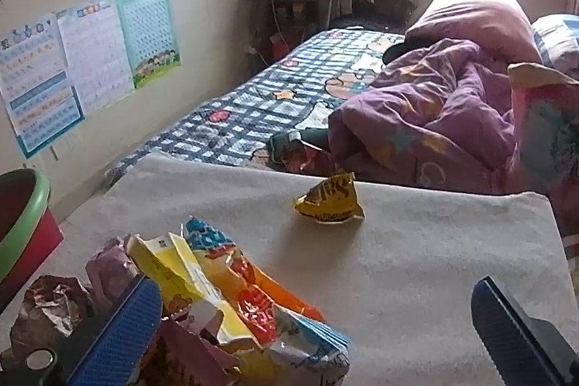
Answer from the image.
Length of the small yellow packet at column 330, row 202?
around 6.2 centimetres
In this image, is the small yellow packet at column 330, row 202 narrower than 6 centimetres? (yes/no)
yes
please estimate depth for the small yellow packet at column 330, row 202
around 37.0 centimetres
